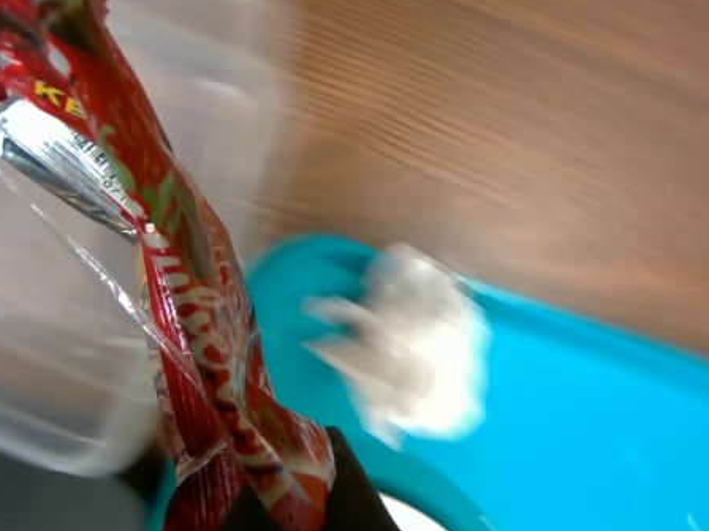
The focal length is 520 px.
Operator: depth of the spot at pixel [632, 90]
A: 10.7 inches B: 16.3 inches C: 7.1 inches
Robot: A
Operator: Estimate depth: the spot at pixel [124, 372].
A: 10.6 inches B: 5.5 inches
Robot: A
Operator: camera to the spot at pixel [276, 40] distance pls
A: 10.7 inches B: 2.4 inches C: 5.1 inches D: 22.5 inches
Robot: A
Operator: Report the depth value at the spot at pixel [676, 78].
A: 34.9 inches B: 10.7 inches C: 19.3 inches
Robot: B
